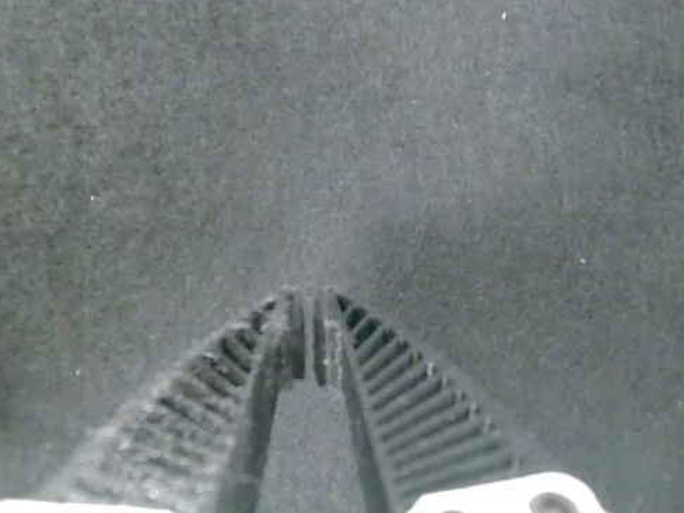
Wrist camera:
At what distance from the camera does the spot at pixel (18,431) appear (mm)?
173 millimetres.
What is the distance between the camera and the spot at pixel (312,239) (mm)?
178 millimetres.
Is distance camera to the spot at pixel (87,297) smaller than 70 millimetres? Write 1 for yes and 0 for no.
0
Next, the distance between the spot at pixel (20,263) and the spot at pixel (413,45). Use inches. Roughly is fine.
5 inches.
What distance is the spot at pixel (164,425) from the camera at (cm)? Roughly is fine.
9 centimetres.
